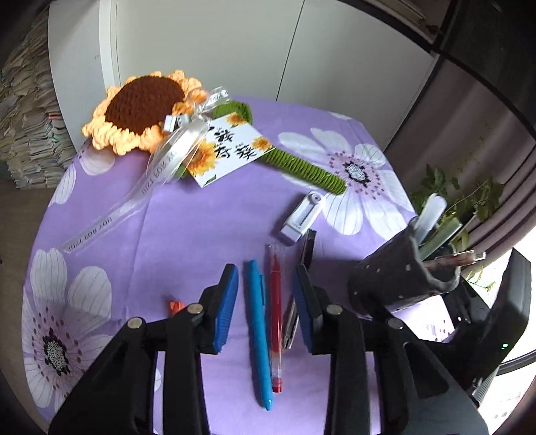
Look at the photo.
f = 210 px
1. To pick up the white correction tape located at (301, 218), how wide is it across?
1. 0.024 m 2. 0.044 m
1.
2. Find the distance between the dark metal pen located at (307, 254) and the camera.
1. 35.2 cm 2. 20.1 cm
2.
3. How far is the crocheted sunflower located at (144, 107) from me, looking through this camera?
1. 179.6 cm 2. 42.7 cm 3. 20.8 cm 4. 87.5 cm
3.
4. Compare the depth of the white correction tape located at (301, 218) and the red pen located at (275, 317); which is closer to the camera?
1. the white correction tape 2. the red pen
2.
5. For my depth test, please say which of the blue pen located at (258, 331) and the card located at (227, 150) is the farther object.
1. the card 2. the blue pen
1.
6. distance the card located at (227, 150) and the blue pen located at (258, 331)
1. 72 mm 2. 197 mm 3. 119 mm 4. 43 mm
2.
